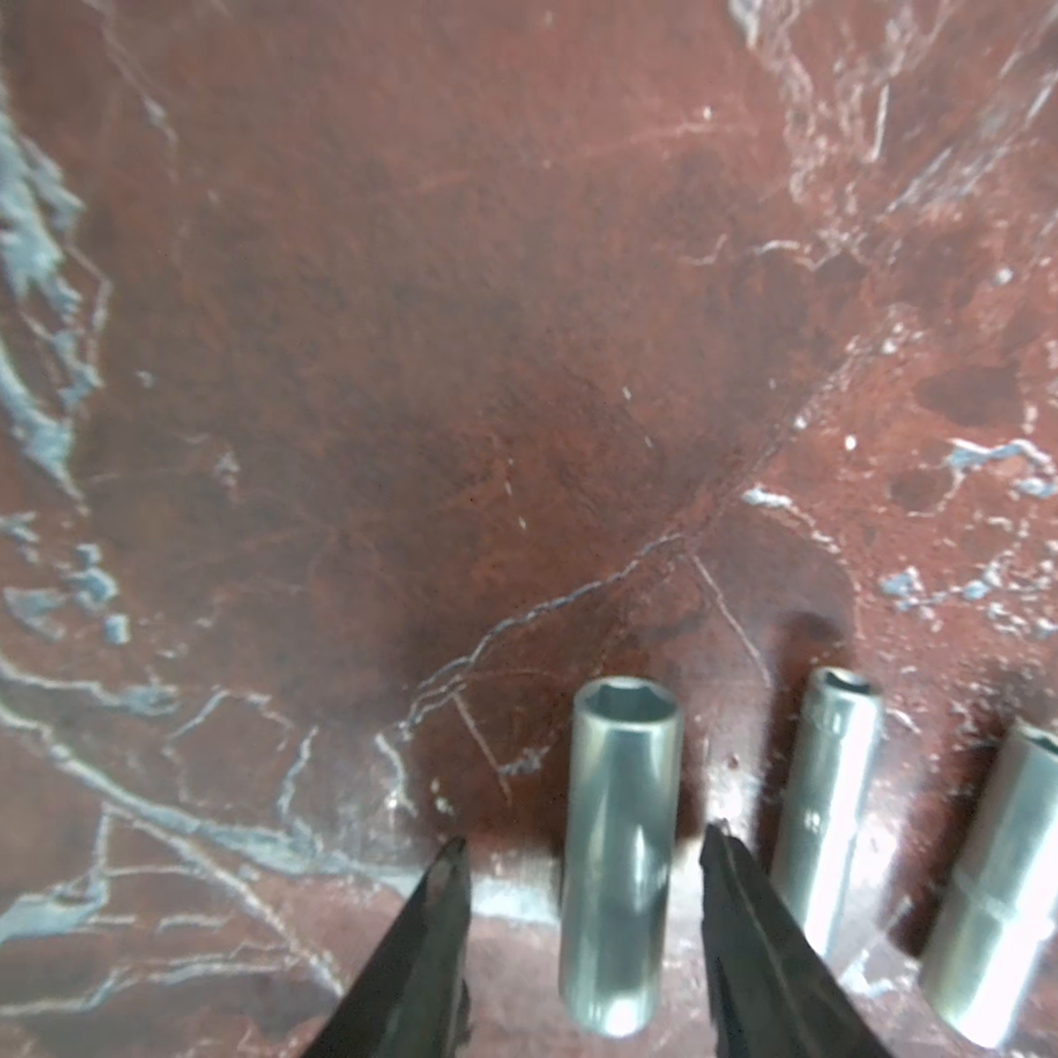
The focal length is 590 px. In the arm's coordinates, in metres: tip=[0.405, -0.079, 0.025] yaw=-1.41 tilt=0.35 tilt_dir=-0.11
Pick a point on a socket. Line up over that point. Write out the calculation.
Socket: pixel (620, 881)
Going straight down, the gripper lands at: (590, 861)
Gap right in the image ≈ 0.004 m
Gap up in the image ≈ 0.003 m
Image right, in the arm's axes = (cos(yaw), sin(yaw)) = (cos(-1.41), sin(-1.41)) = (0.160, -0.987)
Image up, in the arm's axes = (-sin(yaw), cos(yaw)) = (0.987, 0.160)
Move = gap right × image right + gap up × image up = 0.004 × (0.160, -0.987) + 0.003 × (0.987, 0.160) = (0.004, -0.003) m
Goal = tip + move = (0.405, -0.079) + (0.004, -0.003) = (0.409, -0.082) m
Distance to move = √(0.004² + (-0.003)²) = 0.005 m
Lined up already (within 0.02 m)? 0.005 < 0.02, so yes
